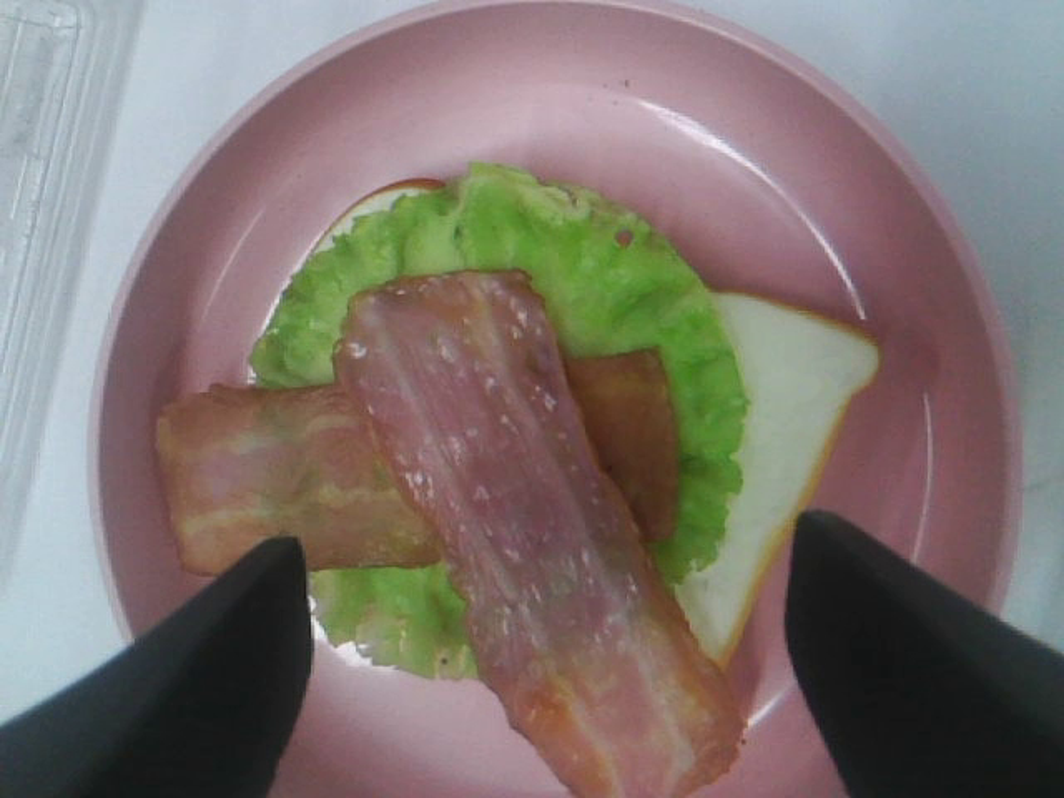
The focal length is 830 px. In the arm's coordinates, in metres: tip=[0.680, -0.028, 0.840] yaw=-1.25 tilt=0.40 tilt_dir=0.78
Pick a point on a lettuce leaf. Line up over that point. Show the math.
Lettuce leaf: at (566, 250)
Spot straight below the gripper: (576, 513)
Error right in the image ≈ -0.004 m
Error up in the image ≈ 0.056 m
Image right, in the arm's axes = (cos(yaw), sin(yaw)) = (cos(-1.25), sin(-1.25)) = (0.315, -0.949)
Image up, in the arm's axes = (-sin(yaw), cos(yaw)) = (0.949, 0.315)
Move = error right * image right + error up * image up = -0.004 * (0.315, -0.949) + 0.056 * (0.949, 0.315) = (0.052, 0.021) m
New position = tip + move = (0.680, -0.028) + (0.052, 0.021) = (0.732, -0.007) m
Length of the move = sqrt(0.052^2 + 0.021^2) = 0.056 m
Lined up before moving (within 0.02 m)? 0.056 >= 0.02, so no
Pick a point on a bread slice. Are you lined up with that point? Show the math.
Bread slice: at (798, 383)
Spot straight below the gripper: (576, 513)
Error right in the image ≈ 0.047 m
Error up in the image ≈ 0.028 m
Image right, in the arm's axes = (cos(yaw), sin(yaw)) = (cos(-1.25), sin(-1.25)) = (0.315, -0.949)
Image up, in the arm's axes = (-sin(yaw), cos(yaw)) = (0.949, 0.315)
Move = error right * image right + error up * image up = 0.047 * (0.315, -0.949) + 0.028 * (0.949, 0.315) = (0.041, -0.036) m
New position = tip + move = (0.680, -0.028) + (0.041, -0.036) = (0.721, -0.064) m
Length of the move = sqrt(0.041^2 + (-0.036)^2) = 0.055 m
Lined up (within 0.02 m)? 0.055 >= 0.02, so no
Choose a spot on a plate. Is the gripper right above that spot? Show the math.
Plate: at (938, 416)
Spot straight below the gripper: (576, 513)
Error right in the image ≈ 0.076 m
Error up in the image ≈ 0.020 m
Image right, in the arm's axes = (cos(yaw), sin(yaw)) = (cos(-1.25), sin(-1.25)) = (0.315, -0.949)
Image up, in the arm's axes = (-sin(yaw), cos(yaw)) = (0.949, 0.315)
Move = error right * image right + error up * image up = 0.076 * (0.315, -0.949) + 0.020 * (0.949, 0.315) = (0.043, -0.066) m
New position = tip + move = (0.680, -0.028) + (0.043, -0.066) = (0.723, -0.094) m
Length of the move = sqrt(0.043^2 + (-0.066)^2) = 0.079 m
Lined up (within 0.02 m)? 0.079 >= 0.02, so no
